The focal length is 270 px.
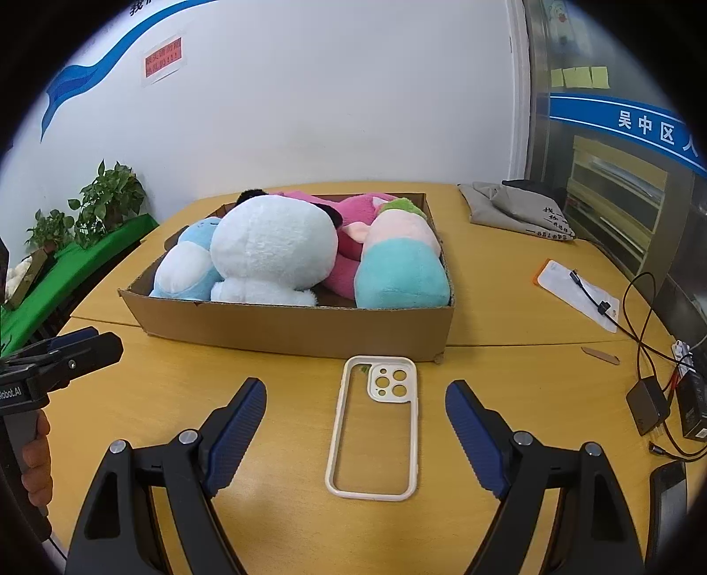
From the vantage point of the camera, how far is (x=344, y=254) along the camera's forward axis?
37.5cm

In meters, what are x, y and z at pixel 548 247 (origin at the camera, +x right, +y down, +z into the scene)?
(0.447, -0.137, 0.508)

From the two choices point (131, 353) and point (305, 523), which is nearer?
point (305, 523)

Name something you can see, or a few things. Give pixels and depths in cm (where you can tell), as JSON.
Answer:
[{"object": "cream phone case", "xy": [376, 420], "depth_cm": 24.3}, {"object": "blue bear", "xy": [188, 270], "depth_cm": 32.0}, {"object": "shallow cardboard box", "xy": [292, 325], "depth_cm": 27.0}, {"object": "cable", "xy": [604, 307]}, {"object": "grey cloth bag", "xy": [517, 210], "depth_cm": 57.4}]

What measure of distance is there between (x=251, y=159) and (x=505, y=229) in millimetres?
921

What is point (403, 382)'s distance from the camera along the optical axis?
27.4 cm

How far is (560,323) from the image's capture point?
32.2 centimetres

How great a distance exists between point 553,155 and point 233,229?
105.8cm

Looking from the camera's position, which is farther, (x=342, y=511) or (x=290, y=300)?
(x=290, y=300)

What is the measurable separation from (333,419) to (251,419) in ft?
0.543

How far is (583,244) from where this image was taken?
534mm

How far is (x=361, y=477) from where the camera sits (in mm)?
199

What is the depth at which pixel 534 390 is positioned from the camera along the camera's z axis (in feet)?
0.813

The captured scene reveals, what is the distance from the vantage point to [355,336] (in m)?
0.273

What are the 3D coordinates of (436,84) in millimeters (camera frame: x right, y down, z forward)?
(276, -755, 668)

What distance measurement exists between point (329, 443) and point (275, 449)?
5.2cm

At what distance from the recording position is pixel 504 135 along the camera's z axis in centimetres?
74.3

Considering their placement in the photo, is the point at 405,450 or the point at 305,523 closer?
the point at 305,523
